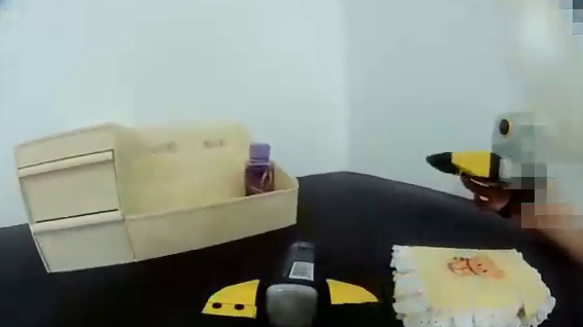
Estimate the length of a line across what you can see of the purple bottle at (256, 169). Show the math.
Physical size ≈ 3.8 cm
Endpoints: (245, 169), (274, 169)
Apparent size = 274 - 245 = 29 px
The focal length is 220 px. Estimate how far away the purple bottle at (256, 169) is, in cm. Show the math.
Distance from the camera = focal length × physical size / apparent size = 220 × 3.8 / 29 = 28.8 cm
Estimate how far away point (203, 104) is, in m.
0.394
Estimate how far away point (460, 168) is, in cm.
16.1
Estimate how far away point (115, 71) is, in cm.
26.7
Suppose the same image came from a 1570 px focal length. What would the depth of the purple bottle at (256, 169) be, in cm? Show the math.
Distance from the camera = focal length × physical size / apparent size = 1570 × 3.8 / 29 = 205.7 cm
